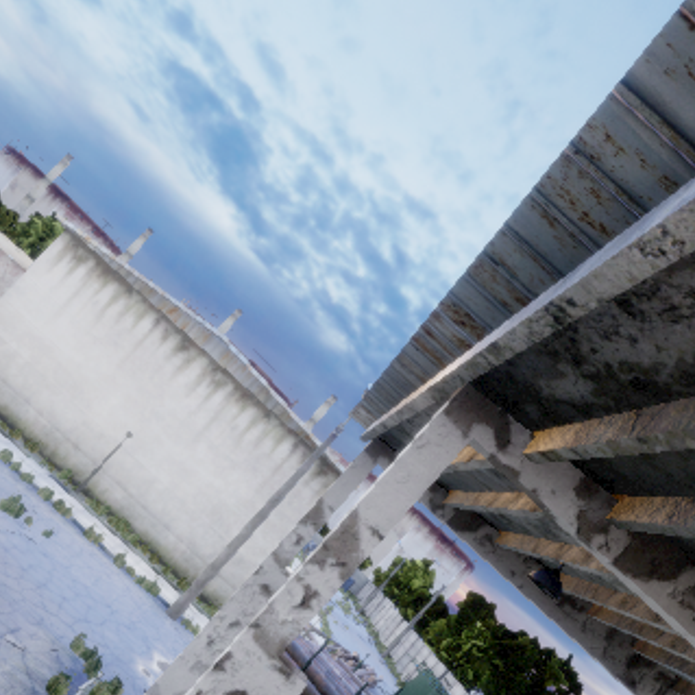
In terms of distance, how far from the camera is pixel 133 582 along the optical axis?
22893mm

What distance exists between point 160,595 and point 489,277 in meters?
22.1

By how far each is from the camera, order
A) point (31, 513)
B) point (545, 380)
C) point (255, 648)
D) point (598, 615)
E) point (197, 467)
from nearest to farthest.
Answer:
point (545, 380)
point (255, 648)
point (598, 615)
point (31, 513)
point (197, 467)

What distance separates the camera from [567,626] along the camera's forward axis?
42.7 feet

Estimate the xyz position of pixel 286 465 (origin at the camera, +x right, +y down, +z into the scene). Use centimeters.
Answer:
(-267, 519, 2943)

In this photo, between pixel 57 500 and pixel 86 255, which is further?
pixel 86 255

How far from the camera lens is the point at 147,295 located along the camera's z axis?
30430 millimetres

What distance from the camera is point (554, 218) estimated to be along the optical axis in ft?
12.2

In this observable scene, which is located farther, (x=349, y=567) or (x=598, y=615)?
(x=598, y=615)

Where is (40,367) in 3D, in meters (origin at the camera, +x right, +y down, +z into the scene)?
(-13.17, 0.98, 29.41)

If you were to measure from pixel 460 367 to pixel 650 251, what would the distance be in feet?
9.22

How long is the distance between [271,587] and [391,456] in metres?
3.42

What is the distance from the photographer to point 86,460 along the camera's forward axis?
1132 inches

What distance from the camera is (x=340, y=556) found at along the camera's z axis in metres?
6.21

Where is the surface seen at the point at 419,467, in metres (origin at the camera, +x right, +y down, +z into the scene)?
(0.66, 1.15, 6.44)

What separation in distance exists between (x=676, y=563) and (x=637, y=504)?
87cm

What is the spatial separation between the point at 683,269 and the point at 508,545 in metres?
9.97

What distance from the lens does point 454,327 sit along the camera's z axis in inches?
233

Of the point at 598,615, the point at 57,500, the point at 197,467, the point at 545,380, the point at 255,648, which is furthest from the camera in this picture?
the point at 197,467

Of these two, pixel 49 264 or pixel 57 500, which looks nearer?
pixel 57 500

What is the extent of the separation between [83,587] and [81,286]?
15266 millimetres

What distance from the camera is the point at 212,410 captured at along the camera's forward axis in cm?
2965

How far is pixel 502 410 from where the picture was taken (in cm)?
661
